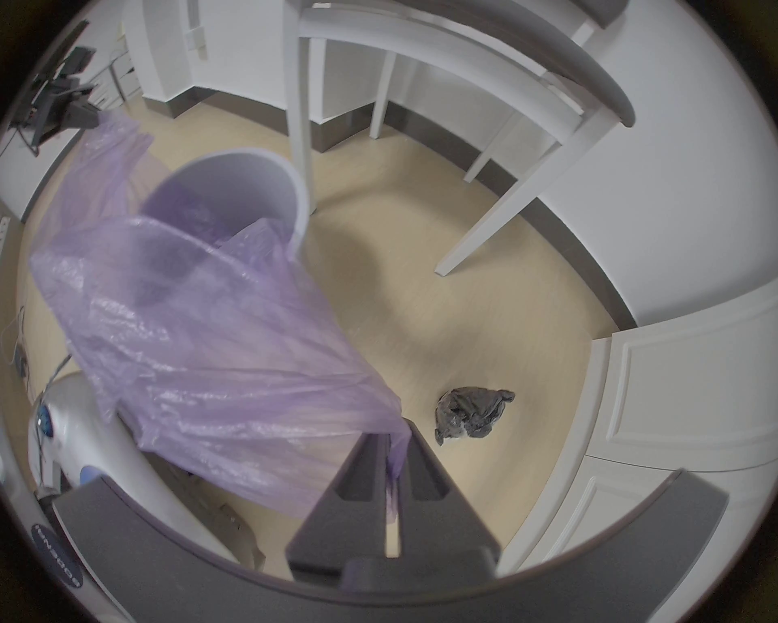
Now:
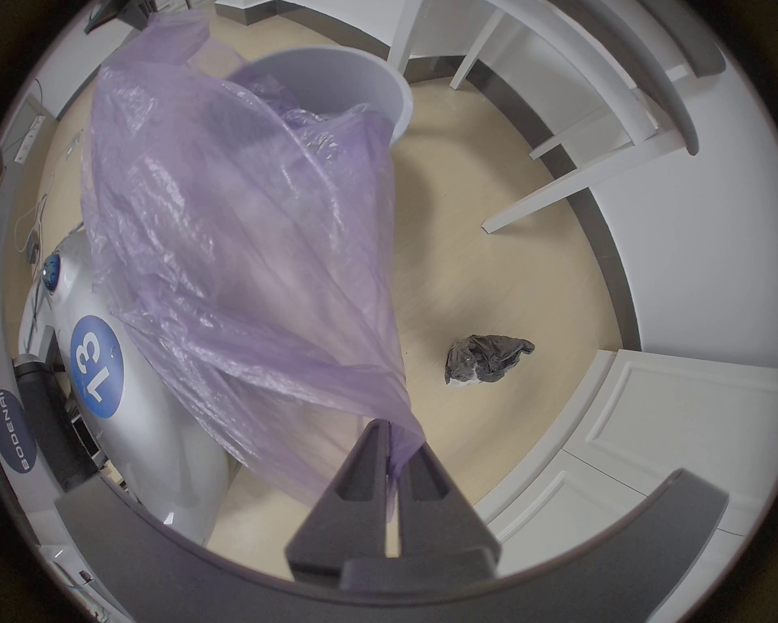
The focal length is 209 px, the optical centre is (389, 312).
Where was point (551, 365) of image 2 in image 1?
[548, 378]
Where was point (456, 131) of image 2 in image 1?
[386, 182]
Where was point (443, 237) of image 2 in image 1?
[398, 297]
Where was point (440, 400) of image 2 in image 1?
[443, 456]
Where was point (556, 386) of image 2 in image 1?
[561, 395]
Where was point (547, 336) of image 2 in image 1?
[535, 353]
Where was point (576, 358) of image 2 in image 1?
[572, 360]
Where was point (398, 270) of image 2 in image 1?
[362, 345]
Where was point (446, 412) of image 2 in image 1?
[453, 465]
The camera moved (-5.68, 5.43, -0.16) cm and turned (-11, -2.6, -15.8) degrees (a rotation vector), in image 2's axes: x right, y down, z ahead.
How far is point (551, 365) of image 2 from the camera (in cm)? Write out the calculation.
Match in image 1: (548, 378)
Lens distortion: too large to triangulate
Depth by eye ≈ 49.8 cm
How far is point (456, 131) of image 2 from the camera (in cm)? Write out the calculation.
Match in image 1: (386, 182)
Lens distortion: too large to triangulate
Depth by eye ≈ 43.1 cm
